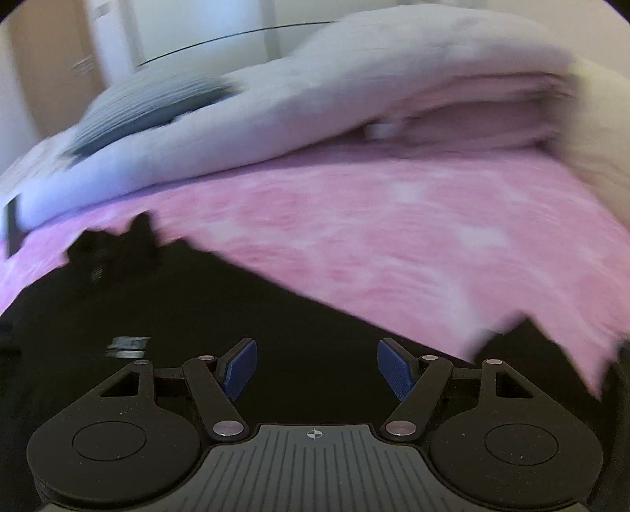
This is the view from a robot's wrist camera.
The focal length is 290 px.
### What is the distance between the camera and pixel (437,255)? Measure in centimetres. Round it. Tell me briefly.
Depth: 32 cm.

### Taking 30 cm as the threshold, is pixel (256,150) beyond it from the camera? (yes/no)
Yes

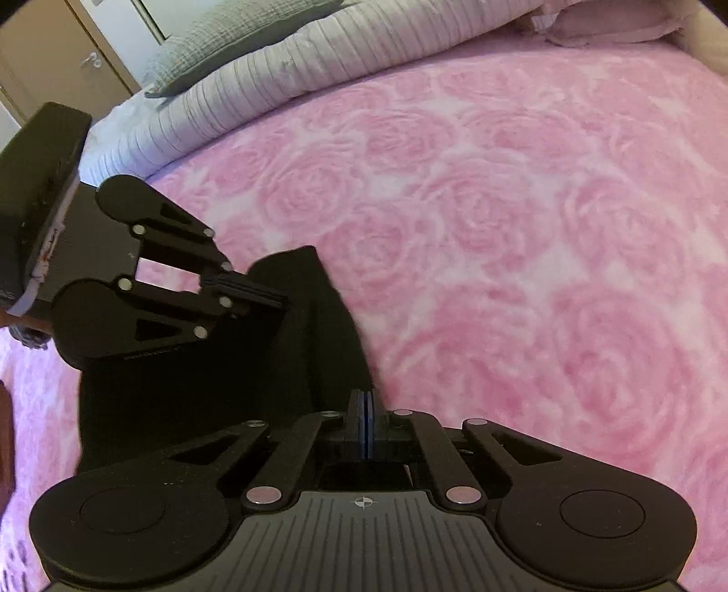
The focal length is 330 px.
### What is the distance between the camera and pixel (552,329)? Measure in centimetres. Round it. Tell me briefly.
Depth: 18 cm.

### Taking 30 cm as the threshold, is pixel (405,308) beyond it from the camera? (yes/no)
No

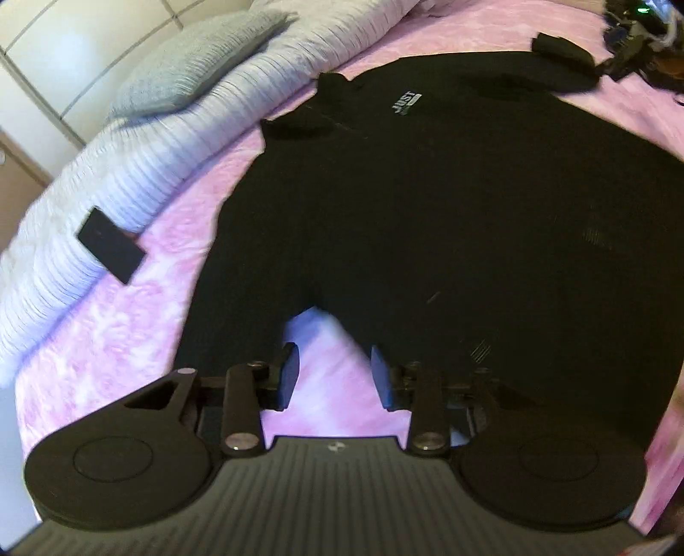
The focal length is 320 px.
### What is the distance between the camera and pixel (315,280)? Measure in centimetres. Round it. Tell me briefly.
Depth: 31 cm.

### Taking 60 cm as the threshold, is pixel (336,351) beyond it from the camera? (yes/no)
No

